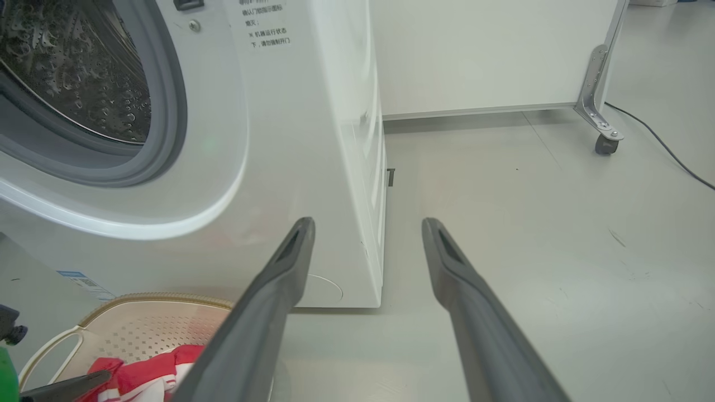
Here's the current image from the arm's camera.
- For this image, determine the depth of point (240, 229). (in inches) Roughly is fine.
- 13 inches
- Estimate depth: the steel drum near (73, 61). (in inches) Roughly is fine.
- 18 inches
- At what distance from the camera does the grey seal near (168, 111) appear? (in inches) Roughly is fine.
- 10 inches
